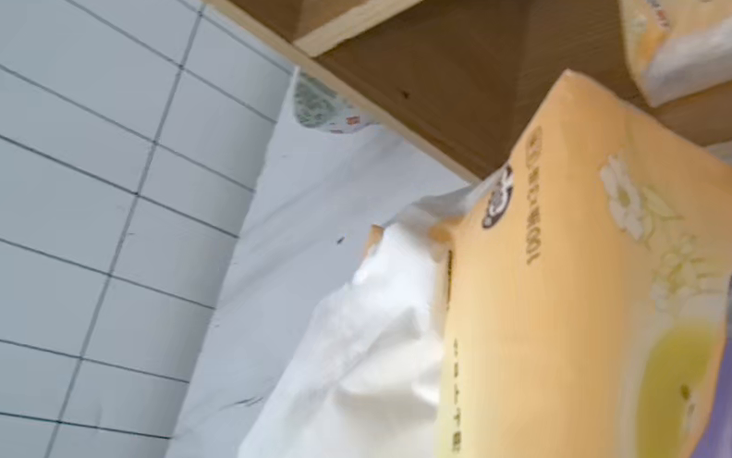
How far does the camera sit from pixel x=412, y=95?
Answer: 0.373 metres
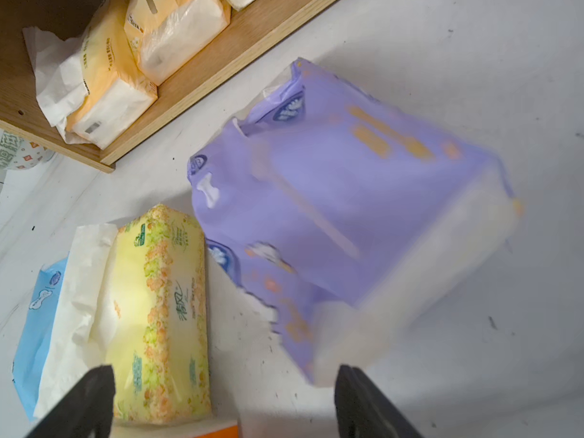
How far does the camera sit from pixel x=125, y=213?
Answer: 0.314 metres
